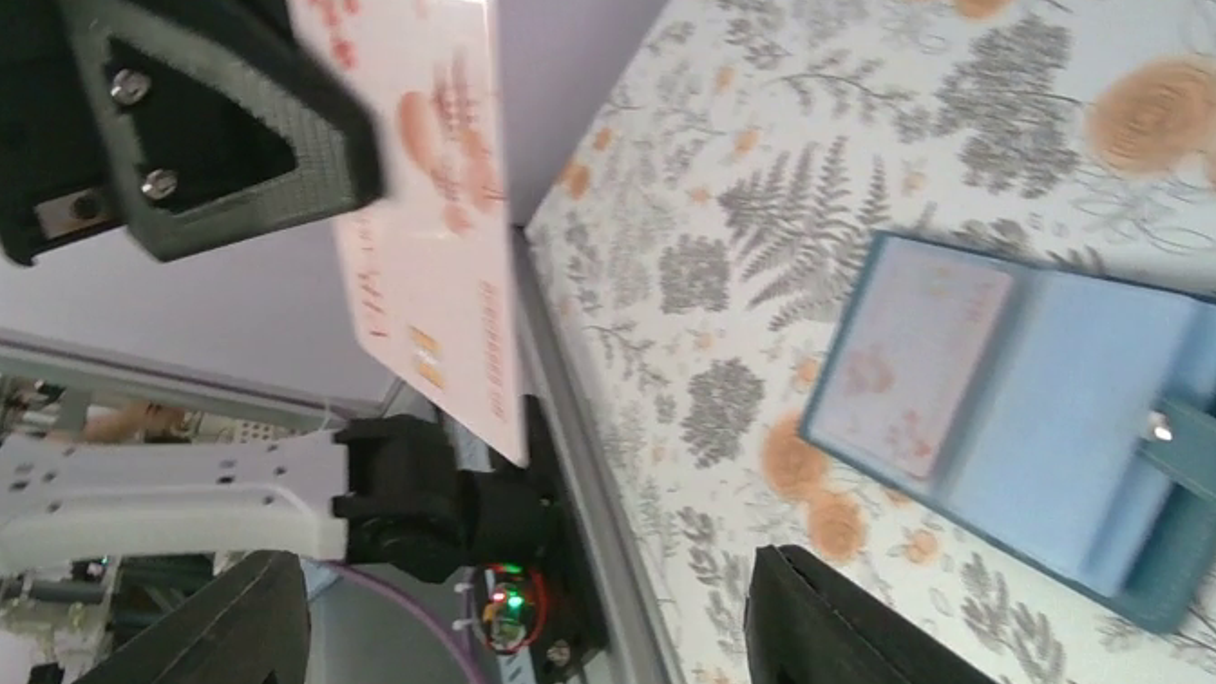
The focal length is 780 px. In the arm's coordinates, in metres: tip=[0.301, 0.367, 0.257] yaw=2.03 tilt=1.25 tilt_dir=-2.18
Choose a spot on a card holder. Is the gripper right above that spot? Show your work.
Card holder: at (1106, 455)
Spot straight below the gripper: right of the picture
Error right in the picture ≈ -0.016 m
Error up in the picture ≈ 0.068 m
Picture right, in the arm's axes = (cos(yaw), sin(yaw)) = (cos(2.03), sin(2.03)) = (-0.443, 0.896)
Picture up, in the arm's axes = (-sin(yaw), cos(yaw)) = (-0.896, -0.443)
Move = error right × picture right + error up × picture up = -0.016 × (-0.443, 0.896) + 0.068 × (-0.896, -0.443) = (-0.054, -0.044) m
New position = tip + move = (0.301, 0.367) + (-0.054, -0.044) = (0.247, 0.323) m
Distance to move = √((-0.054)² + (-0.044)²) = 0.070 m
Lined up (within 0.02 m)? 0.070 ≥ 0.02, so no
